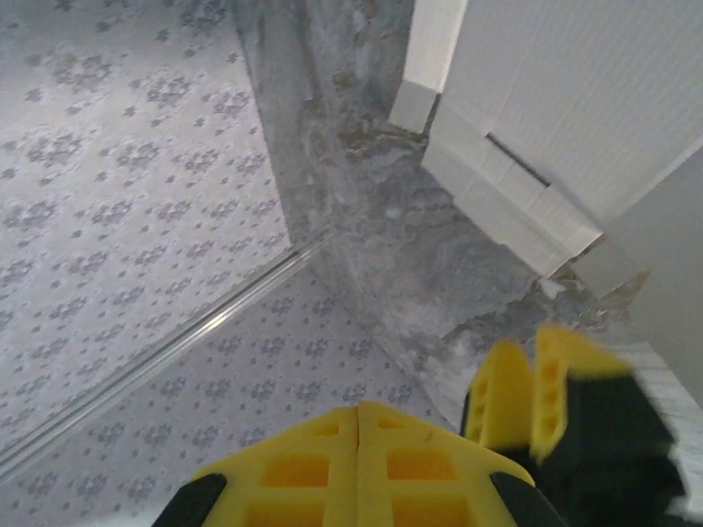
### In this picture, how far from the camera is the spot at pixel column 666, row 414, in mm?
Roughly 293 millimeters.

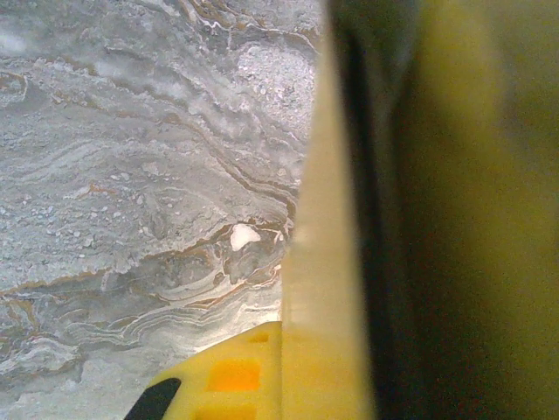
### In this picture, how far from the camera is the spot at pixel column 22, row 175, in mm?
Roughly 189 millimeters.

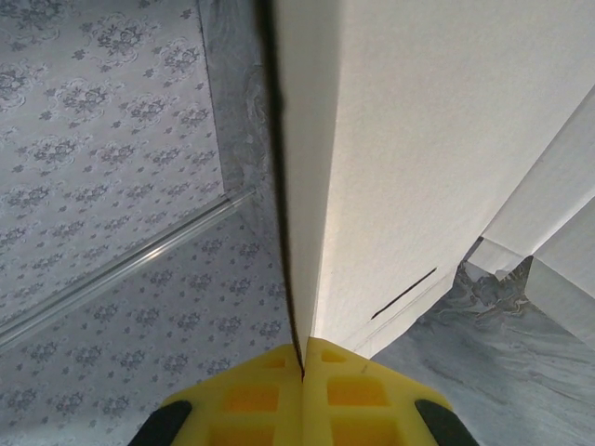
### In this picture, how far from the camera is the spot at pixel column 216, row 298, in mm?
Roughly 797 millimeters.

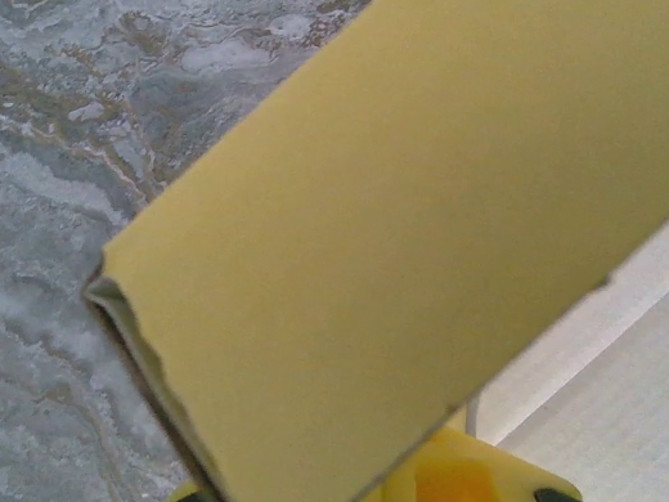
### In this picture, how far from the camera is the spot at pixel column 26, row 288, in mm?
Roughly 201 millimeters.

